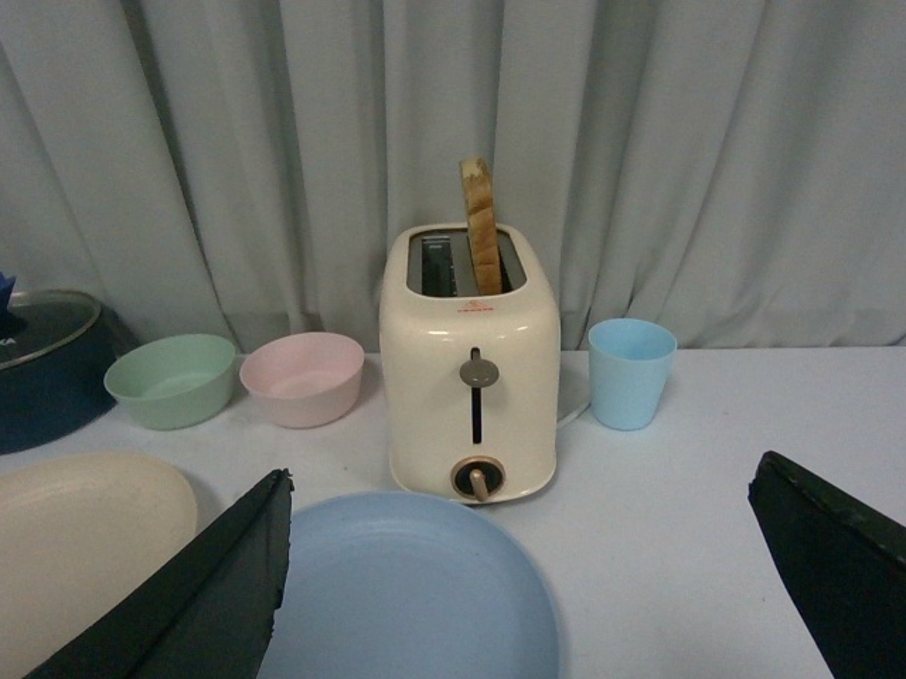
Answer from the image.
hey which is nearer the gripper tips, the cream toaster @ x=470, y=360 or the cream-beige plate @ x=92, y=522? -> the cream toaster
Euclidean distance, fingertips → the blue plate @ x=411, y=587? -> 304 millimeters
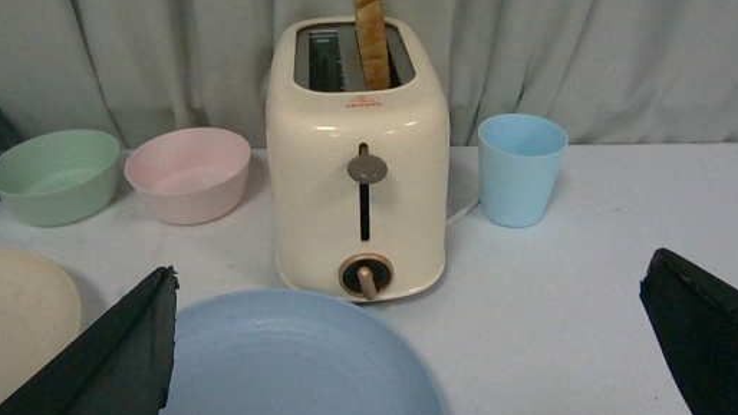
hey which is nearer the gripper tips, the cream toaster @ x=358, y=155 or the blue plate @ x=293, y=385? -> the cream toaster
